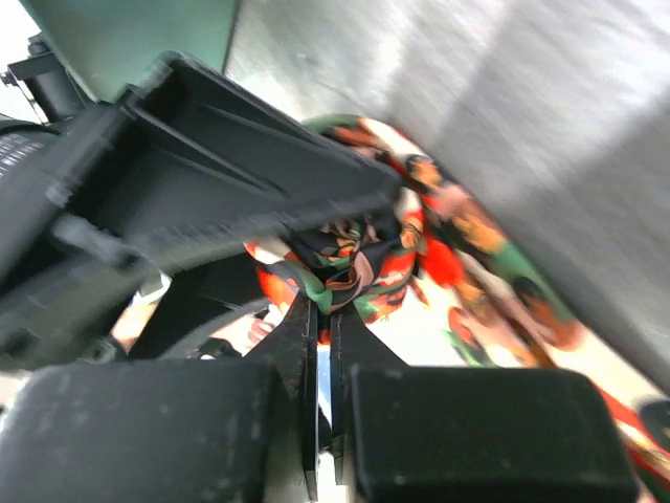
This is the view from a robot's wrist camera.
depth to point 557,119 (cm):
8.0
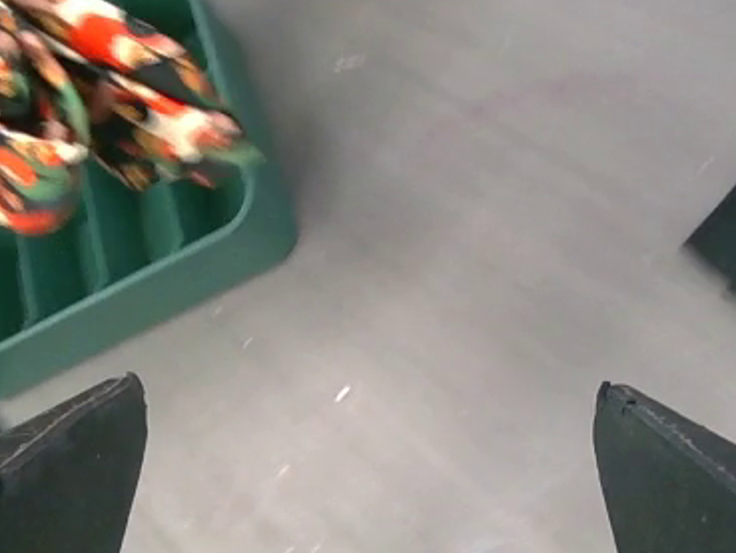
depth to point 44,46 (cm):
25.8
